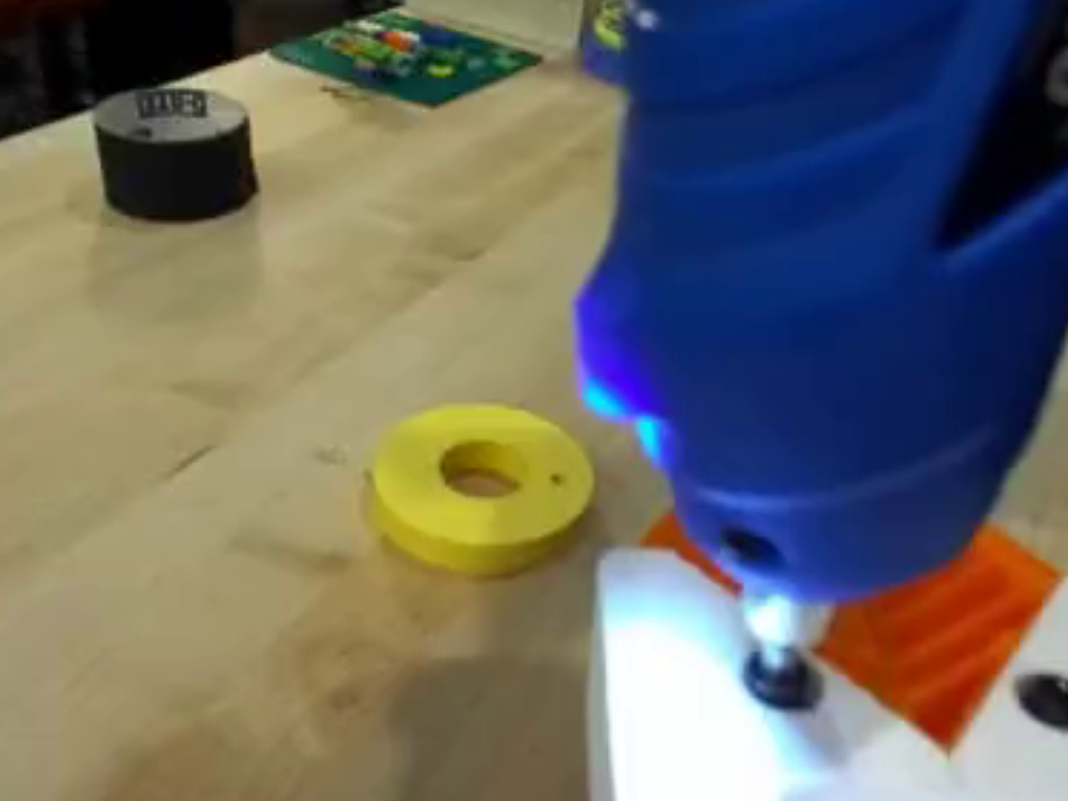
(1) From this photo, how wide is the black tape roll? (Unit: cm)
Solution: approx. 8.0 centimetres
(2) What's the z-distance of the black tape roll from the camera? (Unit: cm)
Solution: approx. 58.3 centimetres
